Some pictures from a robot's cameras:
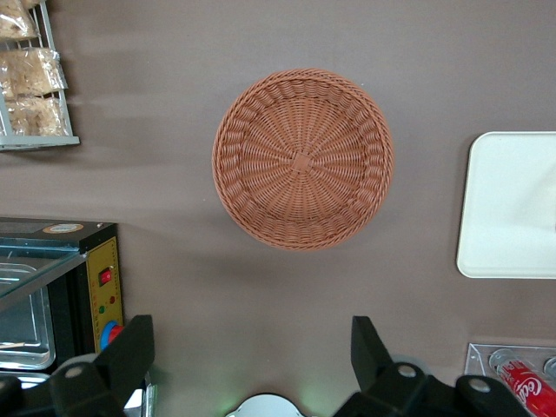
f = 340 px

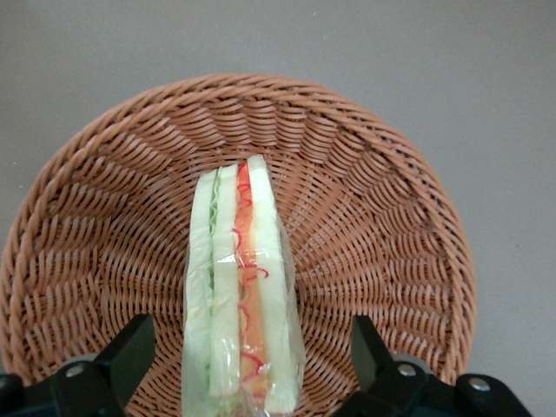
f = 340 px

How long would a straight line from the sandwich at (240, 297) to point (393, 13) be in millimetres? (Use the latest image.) 237 mm
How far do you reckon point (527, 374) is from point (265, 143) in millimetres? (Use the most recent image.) 288 mm
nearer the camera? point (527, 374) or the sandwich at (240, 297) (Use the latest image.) The sandwich at (240, 297)
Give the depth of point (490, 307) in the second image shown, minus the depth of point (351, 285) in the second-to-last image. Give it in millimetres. -371 mm
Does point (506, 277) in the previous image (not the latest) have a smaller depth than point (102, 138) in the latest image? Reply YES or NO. NO
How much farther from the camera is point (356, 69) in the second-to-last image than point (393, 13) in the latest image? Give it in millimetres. 307 mm
